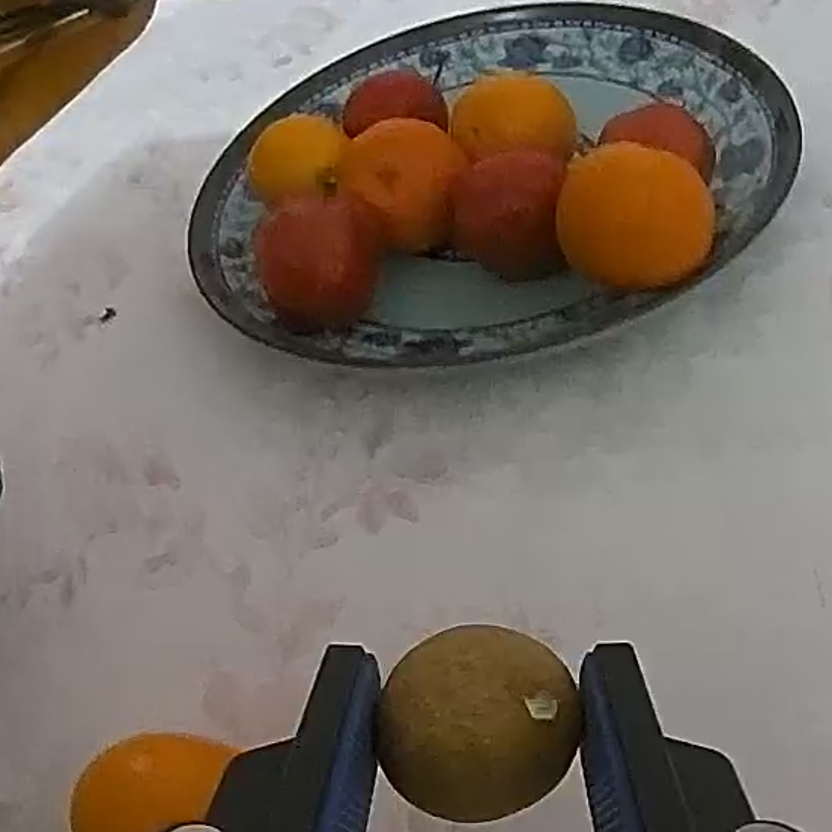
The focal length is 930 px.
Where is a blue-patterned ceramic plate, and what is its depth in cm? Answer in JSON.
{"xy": [613, 59], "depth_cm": 28.9}
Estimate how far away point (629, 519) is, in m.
0.188
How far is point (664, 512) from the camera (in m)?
0.187
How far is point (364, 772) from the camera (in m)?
0.106
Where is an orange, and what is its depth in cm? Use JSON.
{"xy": [637, 214], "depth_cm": 19.3}
